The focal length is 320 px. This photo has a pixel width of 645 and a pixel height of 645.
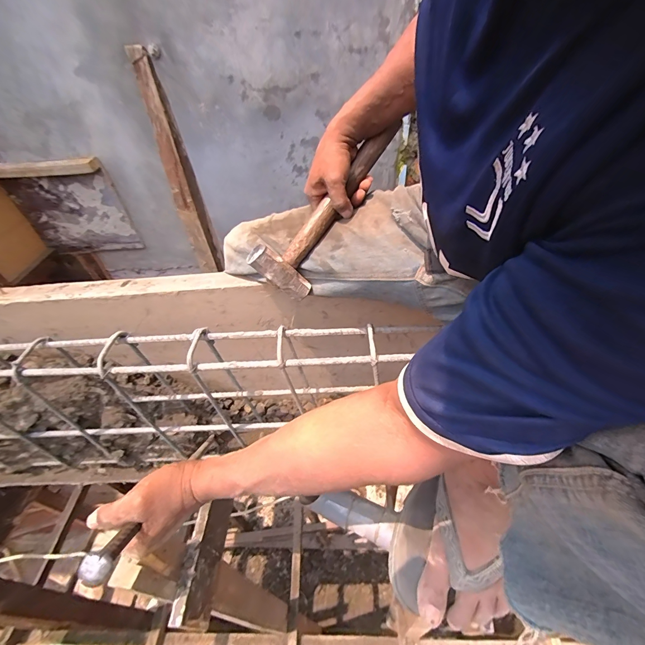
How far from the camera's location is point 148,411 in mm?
709

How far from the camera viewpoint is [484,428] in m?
0.168

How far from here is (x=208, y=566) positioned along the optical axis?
0.667 m

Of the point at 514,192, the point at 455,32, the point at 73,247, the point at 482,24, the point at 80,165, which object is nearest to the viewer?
the point at 514,192

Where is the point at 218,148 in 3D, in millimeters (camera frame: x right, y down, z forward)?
(-376, -632, 1163)

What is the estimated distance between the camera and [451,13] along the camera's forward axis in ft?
0.649

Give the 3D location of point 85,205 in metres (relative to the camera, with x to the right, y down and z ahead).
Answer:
(-0.962, -0.475, 1.300)

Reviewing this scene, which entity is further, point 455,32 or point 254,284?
point 254,284

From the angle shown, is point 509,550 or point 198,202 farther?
point 198,202

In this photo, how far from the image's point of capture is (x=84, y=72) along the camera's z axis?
3.247 feet

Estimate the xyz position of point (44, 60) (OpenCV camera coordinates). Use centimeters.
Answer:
(-82.7, -78.1, 95.4)

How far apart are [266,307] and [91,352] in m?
0.392

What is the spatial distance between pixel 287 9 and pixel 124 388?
43.36 inches

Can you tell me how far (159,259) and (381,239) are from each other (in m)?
1.351

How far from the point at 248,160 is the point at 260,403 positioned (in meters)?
0.965

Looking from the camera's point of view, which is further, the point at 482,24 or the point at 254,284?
the point at 254,284

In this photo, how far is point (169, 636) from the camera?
134.9cm

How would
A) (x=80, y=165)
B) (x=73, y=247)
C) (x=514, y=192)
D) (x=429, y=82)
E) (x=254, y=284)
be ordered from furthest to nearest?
(x=73, y=247) > (x=80, y=165) > (x=254, y=284) > (x=429, y=82) > (x=514, y=192)

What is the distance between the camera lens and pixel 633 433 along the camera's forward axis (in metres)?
0.124

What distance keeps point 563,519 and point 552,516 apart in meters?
0.013

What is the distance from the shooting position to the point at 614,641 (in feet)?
0.516

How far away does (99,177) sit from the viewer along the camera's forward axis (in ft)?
4.034

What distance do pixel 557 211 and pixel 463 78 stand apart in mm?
132
